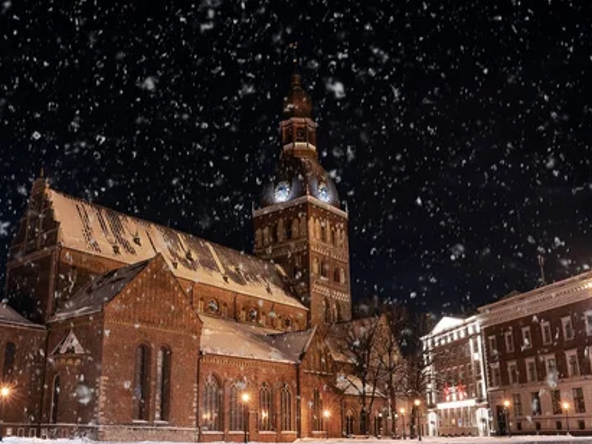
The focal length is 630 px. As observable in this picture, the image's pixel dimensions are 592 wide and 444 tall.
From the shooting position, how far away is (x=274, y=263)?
73.6 meters

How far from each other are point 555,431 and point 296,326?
26.3 metres

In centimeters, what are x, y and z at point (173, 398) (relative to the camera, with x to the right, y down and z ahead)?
(-831, 1200, 4157)

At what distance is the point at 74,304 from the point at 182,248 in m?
16.8

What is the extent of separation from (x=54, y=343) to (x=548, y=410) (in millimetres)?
45267

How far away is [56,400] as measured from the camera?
4046 cm

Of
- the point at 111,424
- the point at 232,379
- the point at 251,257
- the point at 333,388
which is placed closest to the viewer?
the point at 111,424

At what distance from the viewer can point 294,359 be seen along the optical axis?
52.6 meters

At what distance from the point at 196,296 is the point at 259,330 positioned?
283 inches

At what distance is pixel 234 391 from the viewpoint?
46.6 m

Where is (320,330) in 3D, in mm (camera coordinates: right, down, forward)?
(2152, 9754, 56029)

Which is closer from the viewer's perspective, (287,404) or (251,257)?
(287,404)

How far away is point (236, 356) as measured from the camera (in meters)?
47.2

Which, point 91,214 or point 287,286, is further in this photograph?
point 287,286

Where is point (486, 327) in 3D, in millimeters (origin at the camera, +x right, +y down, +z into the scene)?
(21069, 11859, 71415)

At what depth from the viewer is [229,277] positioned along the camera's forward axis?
61691 mm

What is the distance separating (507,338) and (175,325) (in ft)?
129

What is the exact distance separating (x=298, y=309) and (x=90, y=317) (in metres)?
31.1

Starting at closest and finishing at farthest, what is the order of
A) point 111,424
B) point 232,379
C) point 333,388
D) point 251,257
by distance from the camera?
point 111,424 → point 232,379 → point 333,388 → point 251,257

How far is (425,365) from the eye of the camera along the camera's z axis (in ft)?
196

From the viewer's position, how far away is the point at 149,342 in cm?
4150

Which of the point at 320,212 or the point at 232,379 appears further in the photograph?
the point at 320,212

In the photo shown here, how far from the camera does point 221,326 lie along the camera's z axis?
173 feet
